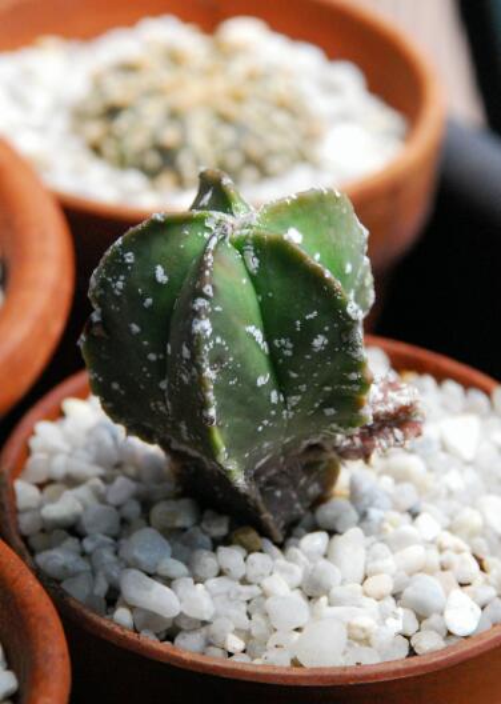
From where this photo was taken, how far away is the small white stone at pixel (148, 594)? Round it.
30 centimeters
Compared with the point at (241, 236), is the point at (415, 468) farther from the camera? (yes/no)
yes
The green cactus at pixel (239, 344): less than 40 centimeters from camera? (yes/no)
yes
